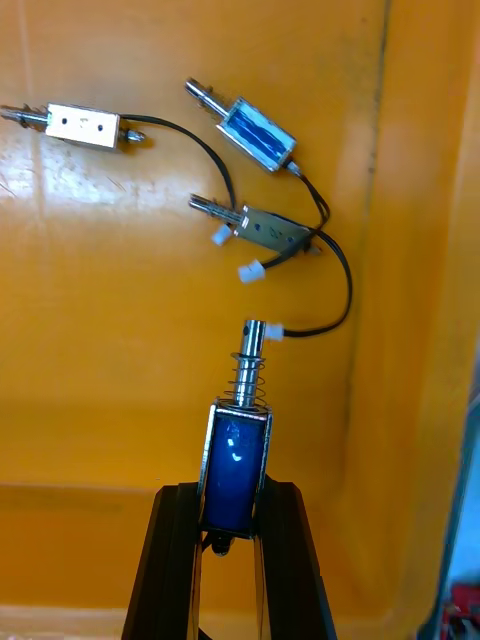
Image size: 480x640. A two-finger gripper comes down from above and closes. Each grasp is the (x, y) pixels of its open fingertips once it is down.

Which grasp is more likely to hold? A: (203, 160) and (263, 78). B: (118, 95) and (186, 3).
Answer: A

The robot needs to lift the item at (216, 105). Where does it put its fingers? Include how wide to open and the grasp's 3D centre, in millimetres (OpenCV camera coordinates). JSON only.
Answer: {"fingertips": [[209, 161], [264, 84]], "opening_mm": 38, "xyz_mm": [3, -80, 168]}

